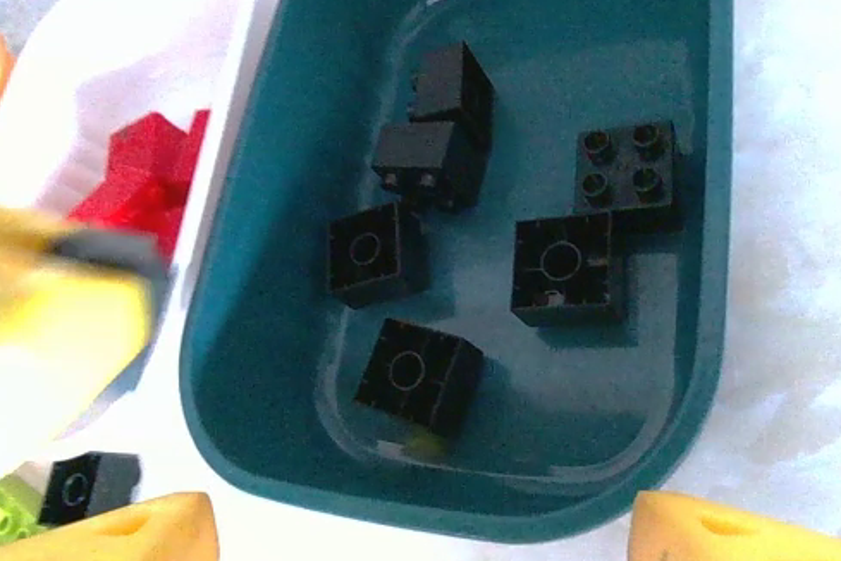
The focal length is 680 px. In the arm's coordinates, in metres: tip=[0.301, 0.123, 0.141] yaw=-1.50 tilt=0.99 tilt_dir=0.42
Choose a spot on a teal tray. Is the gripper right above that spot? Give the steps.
Teal tray: at (693, 109)
Spot straight below the gripper: (564, 552)
Error right in the image ≈ 0.044 m
Error up in the image ≈ 0.144 m
Image right, in the arm's axes = (cos(yaw), sin(yaw)) = (cos(-1.50), sin(-1.50)) = (0.071, -0.997)
Image up, in the arm's axes = (-sin(yaw), cos(yaw)) = (0.997, 0.071)
Move = error right × image right + error up × image up = 0.044 × (0.071, -0.997) + 0.144 × (0.997, 0.071) = (0.147, -0.034) m
Target = tip + move = (0.301, 0.123) + (0.147, -0.034) = (0.448, 0.089) m
Length of the move = √(0.147² + (-0.034)²) = 0.151 m
Lined up (within 0.02 m)? 0.151 ≥ 0.02, so no
